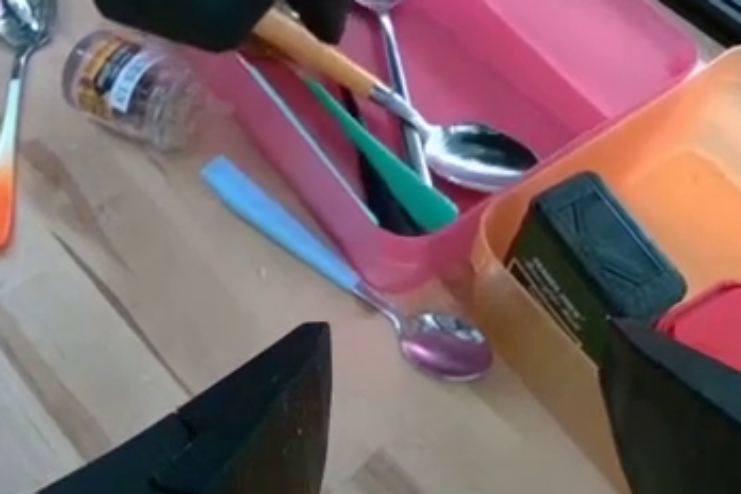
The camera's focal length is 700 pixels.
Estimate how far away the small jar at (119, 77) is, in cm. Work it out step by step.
True span: about 6.1 cm
Edge pixels: (70, 53), (192, 114)
Apparent span = sqrt((192 - 70)^2 + (114 - 53)^2) = 136 px
Depth = focal length * true span / apparent span = 700 * 6.1 / 136 = 31.4 cm
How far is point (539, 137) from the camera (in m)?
0.37
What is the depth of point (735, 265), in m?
0.34
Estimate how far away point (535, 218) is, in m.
0.25
